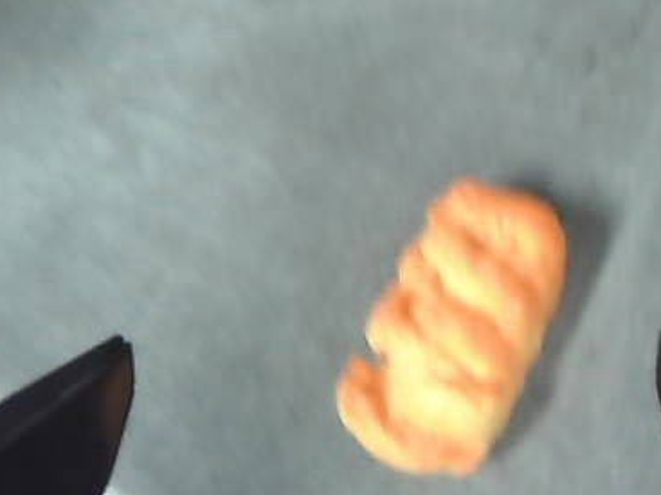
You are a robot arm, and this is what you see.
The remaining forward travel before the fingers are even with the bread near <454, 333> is fourteen centimetres.
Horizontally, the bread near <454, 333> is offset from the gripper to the right.
